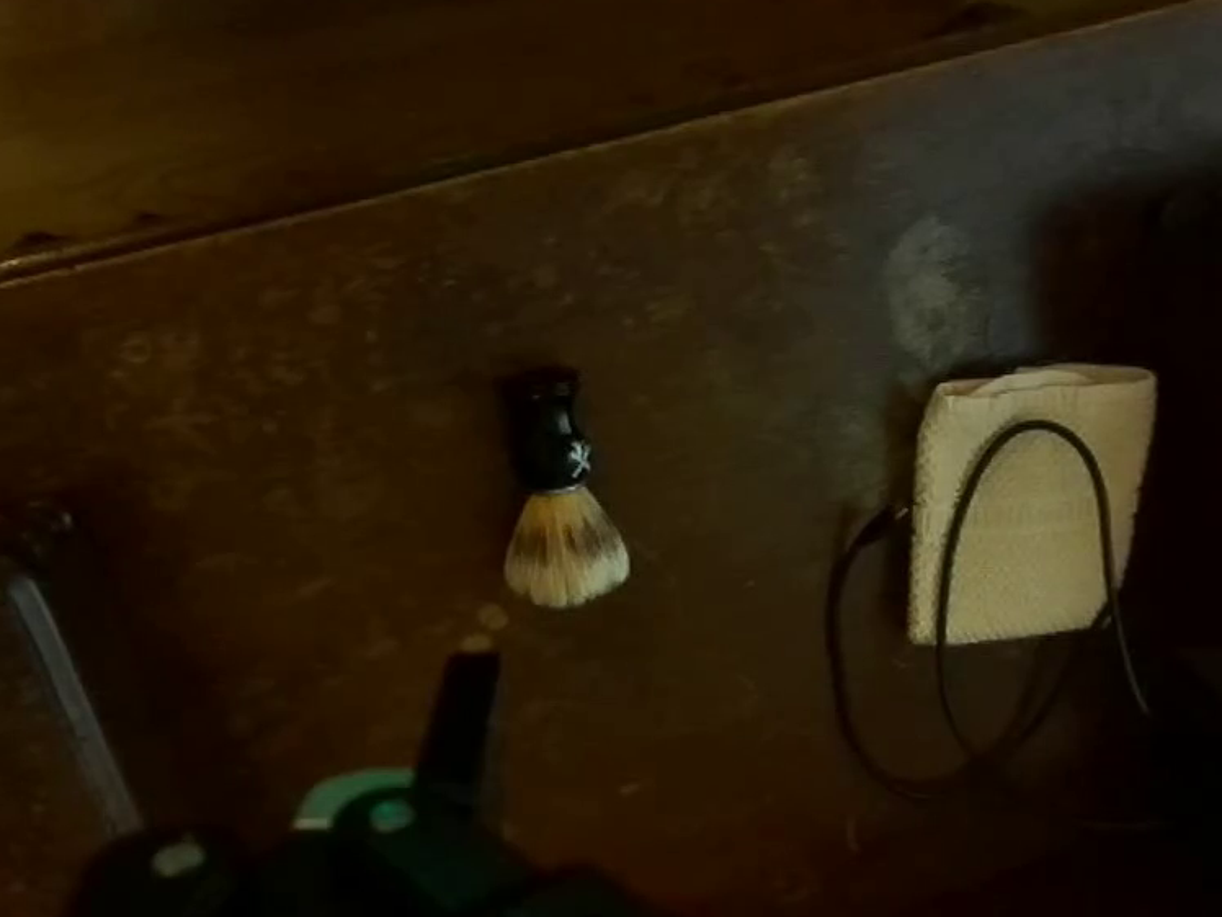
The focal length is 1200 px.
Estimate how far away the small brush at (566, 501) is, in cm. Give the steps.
Real span ~ 10.8 cm
Edges: (566, 368), (566, 607)
Span in the image = 607 - 368 = 239 px
Depth = focal length * real span / span in the image = 1200 * 10.8 / 239 = 54.2 cm
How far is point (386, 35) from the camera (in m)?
0.99
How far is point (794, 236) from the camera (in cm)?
55.9
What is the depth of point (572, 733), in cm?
61.2
